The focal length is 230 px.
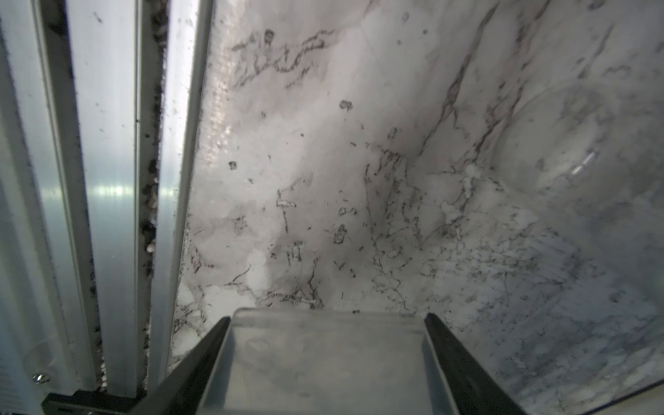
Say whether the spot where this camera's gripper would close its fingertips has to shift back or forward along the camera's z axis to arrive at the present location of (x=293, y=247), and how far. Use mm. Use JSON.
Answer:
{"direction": "forward", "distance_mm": 22}

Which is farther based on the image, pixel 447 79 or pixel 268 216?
pixel 268 216

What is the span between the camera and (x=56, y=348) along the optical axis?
15.4 centimetres

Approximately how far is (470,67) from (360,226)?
0.070 m

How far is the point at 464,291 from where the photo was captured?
132 millimetres

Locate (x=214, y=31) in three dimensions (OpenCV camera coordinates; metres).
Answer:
(-0.034, -0.050, 0.074)

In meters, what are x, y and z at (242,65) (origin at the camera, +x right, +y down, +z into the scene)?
(-0.027, -0.043, 0.079)

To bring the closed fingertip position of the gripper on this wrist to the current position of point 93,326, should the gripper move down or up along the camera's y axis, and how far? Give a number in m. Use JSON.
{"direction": "down", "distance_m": 0.026}

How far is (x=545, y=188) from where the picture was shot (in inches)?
3.99

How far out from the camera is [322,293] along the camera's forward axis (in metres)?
0.133

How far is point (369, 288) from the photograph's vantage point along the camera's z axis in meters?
0.131

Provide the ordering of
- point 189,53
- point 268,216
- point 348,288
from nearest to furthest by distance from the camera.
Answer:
point 189,53 < point 268,216 < point 348,288

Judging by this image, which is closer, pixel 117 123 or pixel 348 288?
pixel 117 123

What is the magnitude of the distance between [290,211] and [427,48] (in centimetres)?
7.8

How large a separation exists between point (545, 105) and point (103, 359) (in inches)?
11.80

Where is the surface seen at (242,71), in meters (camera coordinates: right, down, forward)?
(-0.028, -0.041, 0.080)

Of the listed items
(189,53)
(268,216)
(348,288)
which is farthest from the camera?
(348,288)

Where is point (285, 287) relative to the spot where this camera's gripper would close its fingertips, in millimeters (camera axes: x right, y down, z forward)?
(-20, -4, 36)

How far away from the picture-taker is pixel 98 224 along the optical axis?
4.31 inches

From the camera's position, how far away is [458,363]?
68 millimetres

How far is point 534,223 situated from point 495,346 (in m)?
0.097

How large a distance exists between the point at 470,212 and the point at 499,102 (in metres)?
0.045

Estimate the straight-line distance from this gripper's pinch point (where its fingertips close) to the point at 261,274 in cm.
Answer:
4.6

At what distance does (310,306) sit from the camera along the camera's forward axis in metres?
0.138

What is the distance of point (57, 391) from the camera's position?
180mm

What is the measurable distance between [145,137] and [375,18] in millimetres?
94

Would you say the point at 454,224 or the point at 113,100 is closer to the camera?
the point at 113,100
